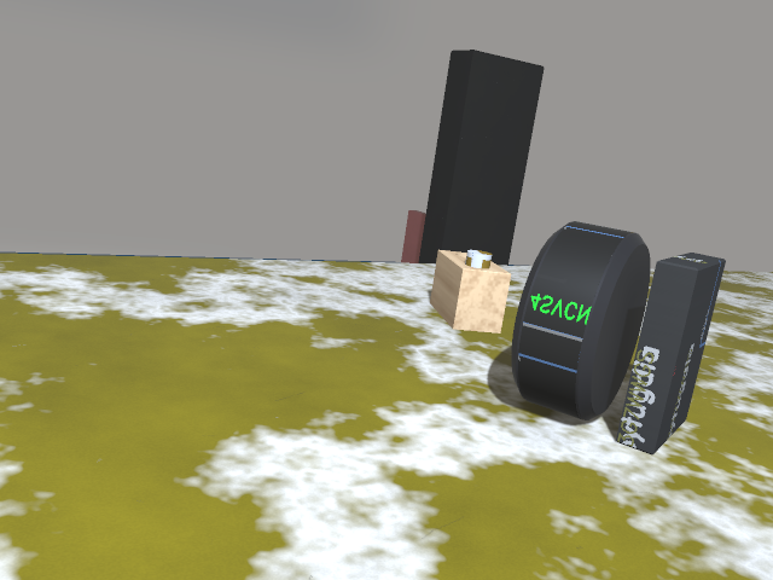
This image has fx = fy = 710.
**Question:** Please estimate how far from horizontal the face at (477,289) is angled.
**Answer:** 90 degrees

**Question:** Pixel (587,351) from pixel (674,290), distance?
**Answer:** 1.6 inches

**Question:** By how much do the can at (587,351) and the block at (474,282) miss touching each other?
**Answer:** 3.1 inches

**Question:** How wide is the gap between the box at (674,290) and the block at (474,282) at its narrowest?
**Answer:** 4.7 inches

